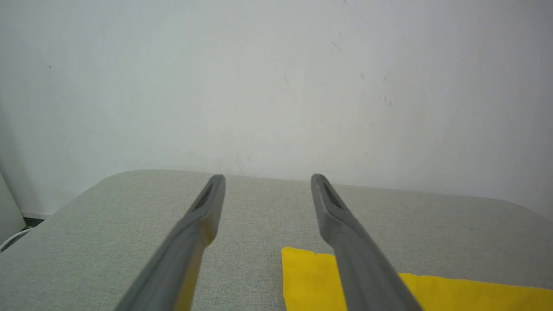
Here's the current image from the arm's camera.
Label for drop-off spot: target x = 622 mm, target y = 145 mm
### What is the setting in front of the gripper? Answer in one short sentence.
A grey, speckled surface with rounded corners stands in front of a plain pale wall.

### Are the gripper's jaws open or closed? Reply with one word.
Open

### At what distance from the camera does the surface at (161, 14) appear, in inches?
20.2 inches

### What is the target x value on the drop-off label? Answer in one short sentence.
The target x value is 622 mm.

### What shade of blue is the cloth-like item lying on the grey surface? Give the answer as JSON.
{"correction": "The cloth-like item is not blue", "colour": "yellow"}

